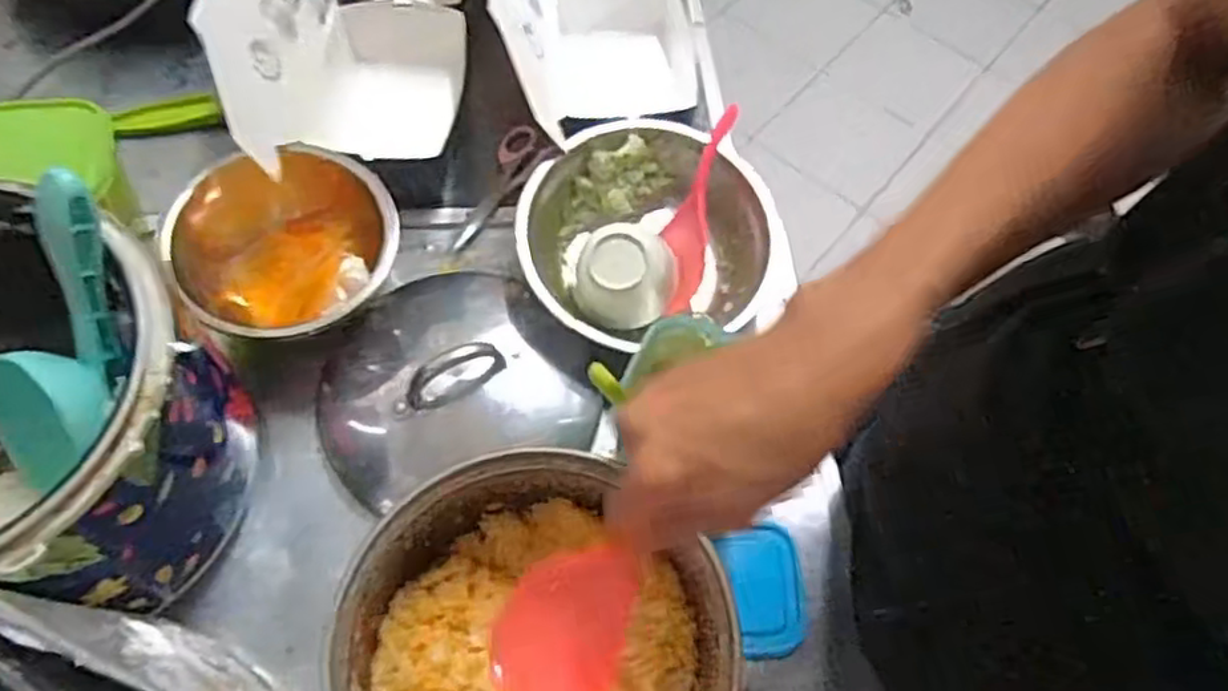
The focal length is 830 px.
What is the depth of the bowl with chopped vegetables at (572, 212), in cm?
71.4
